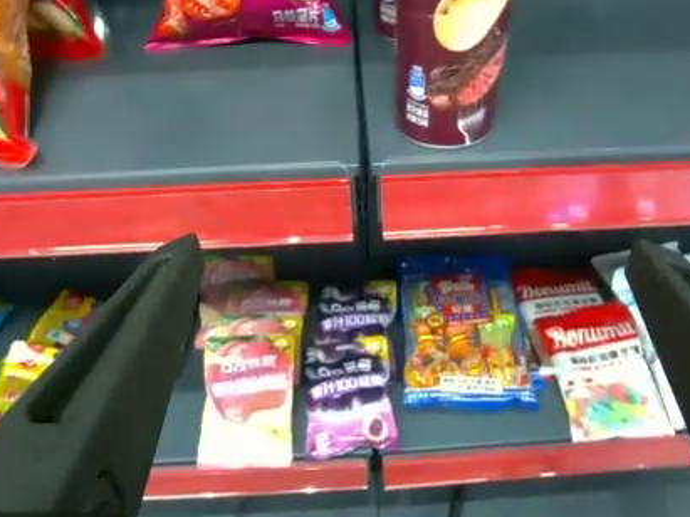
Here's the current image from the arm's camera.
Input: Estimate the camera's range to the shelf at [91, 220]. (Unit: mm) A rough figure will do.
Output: Relative to the camera, the shelf at [91, 220] sits at a depth of 356 millimetres.
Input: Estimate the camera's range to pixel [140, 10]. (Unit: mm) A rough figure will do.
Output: Relative to the camera, pixel [140, 10] sits at a depth of 539 millimetres.
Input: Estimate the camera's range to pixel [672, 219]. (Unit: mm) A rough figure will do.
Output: Relative to the camera, pixel [672, 219] sits at a depth of 347 millimetres.
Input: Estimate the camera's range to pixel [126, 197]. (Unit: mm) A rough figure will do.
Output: Relative to the camera, pixel [126, 197] sits at a depth of 349 millimetres.
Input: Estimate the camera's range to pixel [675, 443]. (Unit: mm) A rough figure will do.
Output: Relative to the camera, pixel [675, 443] sits at a depth of 630 millimetres.
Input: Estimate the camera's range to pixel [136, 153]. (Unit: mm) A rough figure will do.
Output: Relative to the camera, pixel [136, 153] sits at a depth of 367 millimetres.
